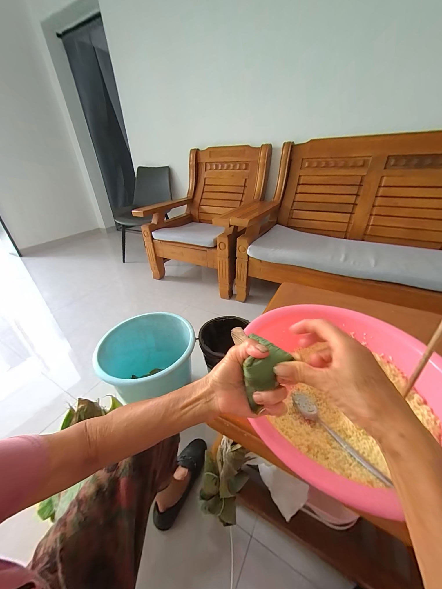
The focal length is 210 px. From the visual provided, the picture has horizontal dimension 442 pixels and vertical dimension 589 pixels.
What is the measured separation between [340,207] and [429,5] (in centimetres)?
93.1

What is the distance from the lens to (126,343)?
889 millimetres

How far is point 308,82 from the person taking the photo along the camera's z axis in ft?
4.069

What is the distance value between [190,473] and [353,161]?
1787 mm

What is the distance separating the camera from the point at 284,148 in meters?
1.469

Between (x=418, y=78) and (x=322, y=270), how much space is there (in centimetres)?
145.1

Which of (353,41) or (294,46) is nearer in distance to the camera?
(294,46)

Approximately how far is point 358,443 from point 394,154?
1.581 meters

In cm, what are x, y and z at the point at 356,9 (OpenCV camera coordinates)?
(59.5, -125.3, 94.1)

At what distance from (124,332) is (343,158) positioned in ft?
5.325

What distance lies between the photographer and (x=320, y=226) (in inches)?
58.01

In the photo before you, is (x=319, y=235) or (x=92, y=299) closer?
(x=319, y=235)

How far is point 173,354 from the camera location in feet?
3.394

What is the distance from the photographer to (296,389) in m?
0.435

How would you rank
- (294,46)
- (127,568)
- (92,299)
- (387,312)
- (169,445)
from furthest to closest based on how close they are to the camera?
(92,299), (294,46), (387,312), (169,445), (127,568)

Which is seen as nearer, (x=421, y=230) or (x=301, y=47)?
(x=301, y=47)

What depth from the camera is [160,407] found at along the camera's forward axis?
0.286m

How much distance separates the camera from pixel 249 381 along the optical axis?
246mm

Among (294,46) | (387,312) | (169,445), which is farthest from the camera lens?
(294,46)

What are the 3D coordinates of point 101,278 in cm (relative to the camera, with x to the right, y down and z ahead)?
(-108.0, -14.2, 193.1)

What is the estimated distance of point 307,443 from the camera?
32.1 centimetres

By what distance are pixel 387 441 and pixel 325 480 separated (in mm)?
132

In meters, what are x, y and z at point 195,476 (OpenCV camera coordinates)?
(-0.077, 0.551, 0.650)
